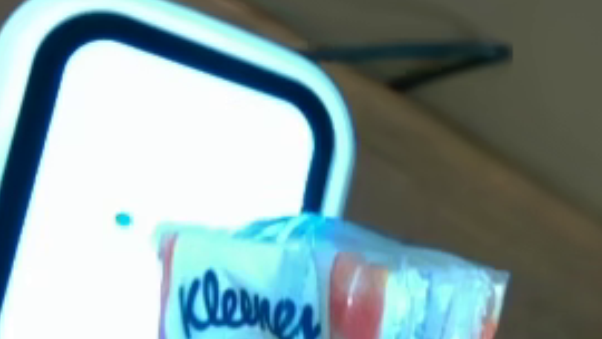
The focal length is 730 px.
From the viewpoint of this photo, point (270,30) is three hundred six millimetres away.
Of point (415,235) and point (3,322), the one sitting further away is point (415,235).
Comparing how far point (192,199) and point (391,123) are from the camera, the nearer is point (192,199).
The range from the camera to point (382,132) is three hundred eighteen millimetres.
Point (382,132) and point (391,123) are seven millimetres apart.
